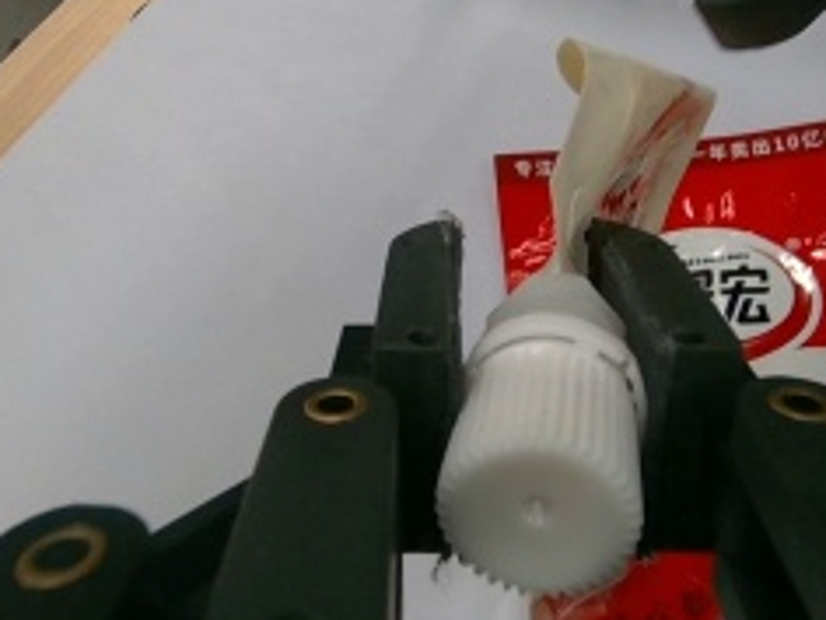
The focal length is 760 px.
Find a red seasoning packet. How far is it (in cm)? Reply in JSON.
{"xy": [775, 232], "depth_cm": 30.9}
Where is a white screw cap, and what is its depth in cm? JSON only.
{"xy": [540, 474], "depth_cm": 7.1}
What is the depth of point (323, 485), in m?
0.062
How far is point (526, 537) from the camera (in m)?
0.074
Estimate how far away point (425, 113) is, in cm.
37.6
